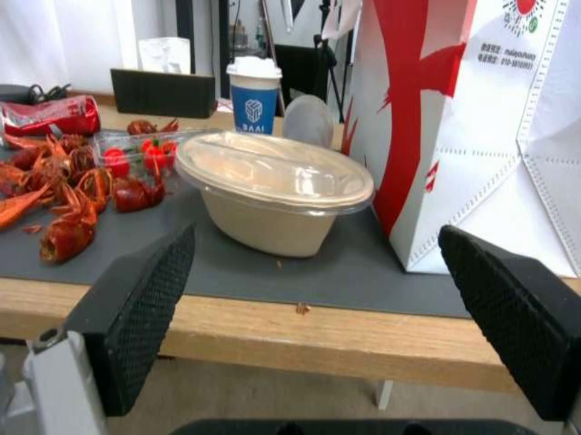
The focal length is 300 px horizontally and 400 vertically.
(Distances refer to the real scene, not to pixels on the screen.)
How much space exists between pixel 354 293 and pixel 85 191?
0.32 m

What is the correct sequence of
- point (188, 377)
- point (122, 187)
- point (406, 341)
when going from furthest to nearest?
point (188, 377), point (122, 187), point (406, 341)

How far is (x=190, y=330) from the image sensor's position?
219 millimetres

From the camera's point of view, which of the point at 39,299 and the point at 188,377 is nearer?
the point at 39,299

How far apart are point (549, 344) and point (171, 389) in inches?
45.49

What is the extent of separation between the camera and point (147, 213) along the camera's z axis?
0.35 m

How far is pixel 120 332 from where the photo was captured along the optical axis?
69 millimetres

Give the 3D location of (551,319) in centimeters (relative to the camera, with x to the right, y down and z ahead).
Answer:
(6.4, 1.9, 7.2)

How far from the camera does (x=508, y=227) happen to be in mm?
280

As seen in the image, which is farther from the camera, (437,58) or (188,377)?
(188,377)

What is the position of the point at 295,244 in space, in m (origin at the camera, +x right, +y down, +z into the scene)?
(0.004, 0.018, 0.281)

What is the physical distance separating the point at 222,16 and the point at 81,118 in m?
0.95

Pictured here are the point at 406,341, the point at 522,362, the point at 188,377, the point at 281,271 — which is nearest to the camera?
the point at 522,362

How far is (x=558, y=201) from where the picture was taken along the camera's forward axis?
278 mm

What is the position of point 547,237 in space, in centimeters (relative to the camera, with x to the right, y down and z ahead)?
(25.3, 1.3, 28.7)

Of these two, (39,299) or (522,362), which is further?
(39,299)

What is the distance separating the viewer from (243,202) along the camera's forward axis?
24.3cm

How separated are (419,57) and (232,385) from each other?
1.04 m

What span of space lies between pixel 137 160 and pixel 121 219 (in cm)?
8.5

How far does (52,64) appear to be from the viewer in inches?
31.32

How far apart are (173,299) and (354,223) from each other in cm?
29.4

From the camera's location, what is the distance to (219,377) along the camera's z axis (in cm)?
108.6

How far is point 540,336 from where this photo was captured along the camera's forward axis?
7.4cm
